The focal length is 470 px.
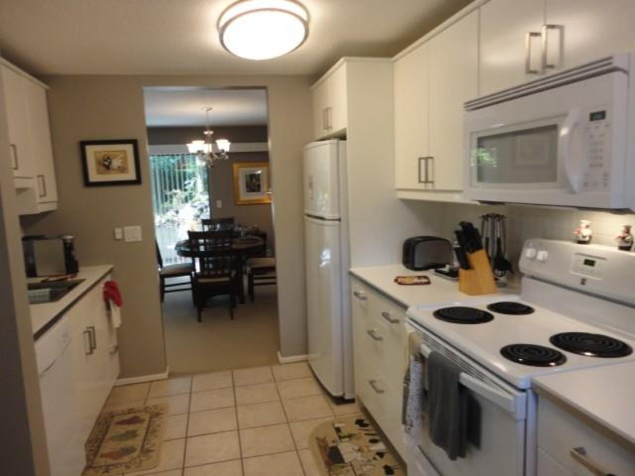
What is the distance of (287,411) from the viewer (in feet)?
9.77

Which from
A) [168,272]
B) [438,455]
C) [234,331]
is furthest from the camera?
[168,272]

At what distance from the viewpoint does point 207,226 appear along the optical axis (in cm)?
660

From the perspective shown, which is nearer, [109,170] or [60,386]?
[60,386]

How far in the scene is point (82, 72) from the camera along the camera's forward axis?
3.17 metres

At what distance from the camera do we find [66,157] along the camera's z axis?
3279mm

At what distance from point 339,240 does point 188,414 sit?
4.82 ft

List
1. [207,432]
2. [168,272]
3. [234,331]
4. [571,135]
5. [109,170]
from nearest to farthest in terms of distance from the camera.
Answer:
[571,135] → [207,432] → [109,170] → [234,331] → [168,272]

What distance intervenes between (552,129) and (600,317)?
0.68 m

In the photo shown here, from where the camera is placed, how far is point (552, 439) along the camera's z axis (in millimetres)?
1205

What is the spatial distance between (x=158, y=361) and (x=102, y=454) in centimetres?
99

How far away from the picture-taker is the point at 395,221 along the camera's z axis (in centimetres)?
291

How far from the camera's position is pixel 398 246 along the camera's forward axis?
294 centimetres

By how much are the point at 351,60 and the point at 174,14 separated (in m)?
1.02

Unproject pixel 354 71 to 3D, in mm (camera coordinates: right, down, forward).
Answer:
(219, -976, 2736)

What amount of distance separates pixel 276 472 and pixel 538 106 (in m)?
2.05

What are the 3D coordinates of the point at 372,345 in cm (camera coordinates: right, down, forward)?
(30, 59, 256)

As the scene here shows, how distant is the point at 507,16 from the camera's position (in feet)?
5.77

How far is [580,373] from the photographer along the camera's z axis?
128cm

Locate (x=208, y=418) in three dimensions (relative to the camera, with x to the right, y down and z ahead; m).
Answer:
(-0.68, 1.13, 2.93)

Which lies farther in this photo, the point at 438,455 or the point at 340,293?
the point at 340,293

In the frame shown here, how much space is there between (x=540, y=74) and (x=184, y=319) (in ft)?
13.9

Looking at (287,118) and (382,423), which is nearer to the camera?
(382,423)
